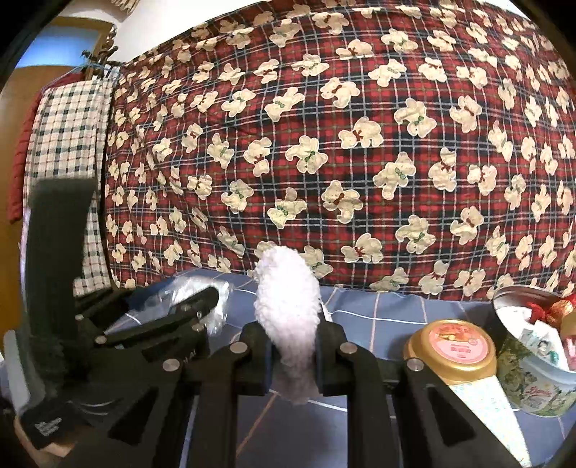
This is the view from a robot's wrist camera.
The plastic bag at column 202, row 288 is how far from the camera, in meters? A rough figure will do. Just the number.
0.17
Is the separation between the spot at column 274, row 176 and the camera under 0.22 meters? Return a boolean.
false
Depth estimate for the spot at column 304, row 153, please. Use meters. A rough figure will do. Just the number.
0.37
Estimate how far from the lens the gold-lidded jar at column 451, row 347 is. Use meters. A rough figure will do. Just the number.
0.16
